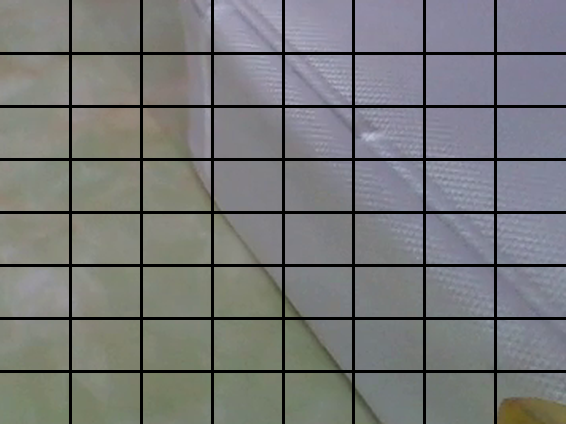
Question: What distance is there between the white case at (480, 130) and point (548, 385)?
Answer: 0.059m

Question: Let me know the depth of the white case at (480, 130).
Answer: 0.149m

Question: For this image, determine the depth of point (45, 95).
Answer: 0.291m

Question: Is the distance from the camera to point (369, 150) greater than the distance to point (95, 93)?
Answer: No

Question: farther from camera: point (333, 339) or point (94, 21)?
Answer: Point (94, 21)

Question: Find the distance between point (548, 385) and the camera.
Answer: 0.120m

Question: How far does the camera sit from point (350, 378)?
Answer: 0.202m

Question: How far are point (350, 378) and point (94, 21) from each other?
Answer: 0.242m

